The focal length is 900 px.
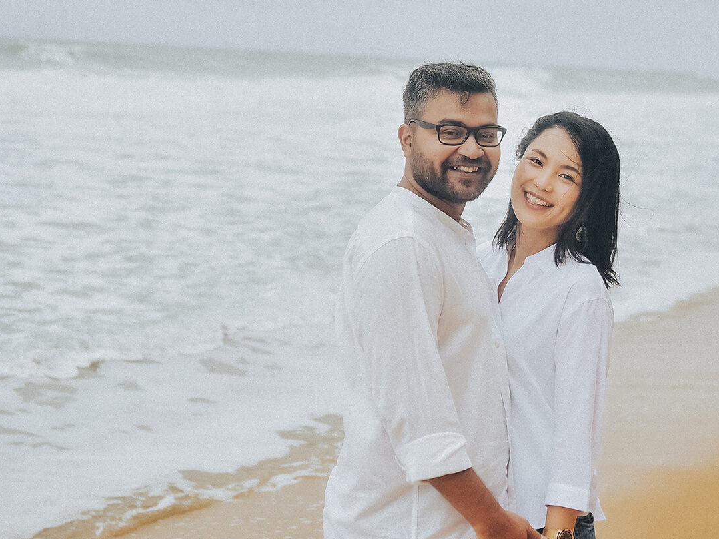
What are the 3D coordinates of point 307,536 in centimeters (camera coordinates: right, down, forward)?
(-20, 104, 359)

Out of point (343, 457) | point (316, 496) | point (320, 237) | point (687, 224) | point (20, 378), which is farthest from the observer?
point (687, 224)

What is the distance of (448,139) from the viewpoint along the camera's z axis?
1.88 meters

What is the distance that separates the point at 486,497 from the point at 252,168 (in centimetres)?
1067

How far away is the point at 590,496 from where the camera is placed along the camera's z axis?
190 cm

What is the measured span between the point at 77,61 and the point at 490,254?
3254 centimetres

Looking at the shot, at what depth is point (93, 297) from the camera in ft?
21.0

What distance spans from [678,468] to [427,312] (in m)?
2.91

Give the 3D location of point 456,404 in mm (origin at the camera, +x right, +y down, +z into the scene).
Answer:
(196, 271, 1841)

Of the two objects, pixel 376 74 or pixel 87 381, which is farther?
pixel 376 74

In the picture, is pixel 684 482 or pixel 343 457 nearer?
pixel 343 457

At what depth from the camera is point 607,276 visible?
7.05 ft

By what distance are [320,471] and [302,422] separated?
59 cm

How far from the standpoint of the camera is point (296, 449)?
440 cm

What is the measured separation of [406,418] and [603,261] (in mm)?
707

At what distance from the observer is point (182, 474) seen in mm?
4109

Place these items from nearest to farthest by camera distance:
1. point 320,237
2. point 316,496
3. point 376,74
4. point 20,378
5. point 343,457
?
point 343,457, point 316,496, point 20,378, point 320,237, point 376,74

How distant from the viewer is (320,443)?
14.7 feet

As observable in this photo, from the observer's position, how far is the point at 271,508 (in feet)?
12.5

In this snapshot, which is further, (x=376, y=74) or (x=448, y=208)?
(x=376, y=74)

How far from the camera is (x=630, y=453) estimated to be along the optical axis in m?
4.32

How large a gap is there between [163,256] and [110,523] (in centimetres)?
404

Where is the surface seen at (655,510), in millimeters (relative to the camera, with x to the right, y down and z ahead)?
(1218, 987, 3760)
